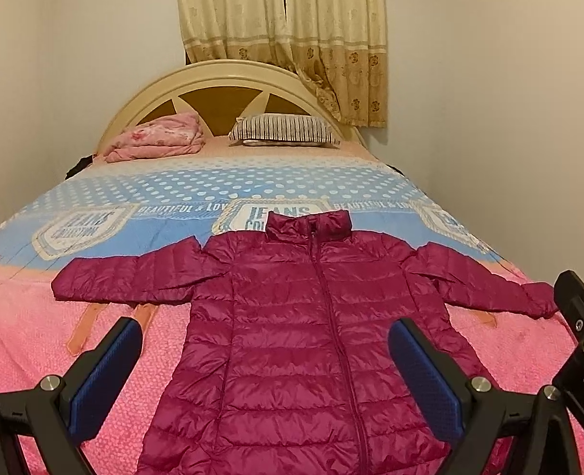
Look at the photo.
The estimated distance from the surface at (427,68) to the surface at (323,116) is 0.9 m.
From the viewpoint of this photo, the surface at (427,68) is 1.7 m away.
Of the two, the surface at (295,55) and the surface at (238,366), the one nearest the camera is the surface at (238,366).
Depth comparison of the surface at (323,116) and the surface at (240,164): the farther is the surface at (323,116).
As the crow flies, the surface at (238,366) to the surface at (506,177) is 1.6 m.
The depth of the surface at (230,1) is 1.4 m.
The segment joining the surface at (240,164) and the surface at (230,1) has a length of 1.2 m.
